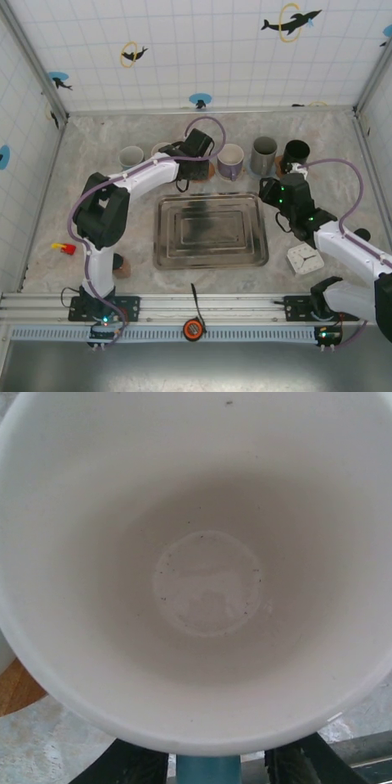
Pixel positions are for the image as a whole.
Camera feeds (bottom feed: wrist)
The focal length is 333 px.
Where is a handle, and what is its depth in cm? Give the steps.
Position in the image: (206, 764)
Endpoints: (176, 776), (241, 776)
Apparent span = 241 − 176 = 65 px
True span ≈ 1.5 cm
Distance = focal length × true span ÷ apparent span = 333 × 1.5 ÷ 65 = 7.7 cm
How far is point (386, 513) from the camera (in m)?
0.07
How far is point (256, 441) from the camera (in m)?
0.09
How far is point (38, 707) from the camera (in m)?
0.16
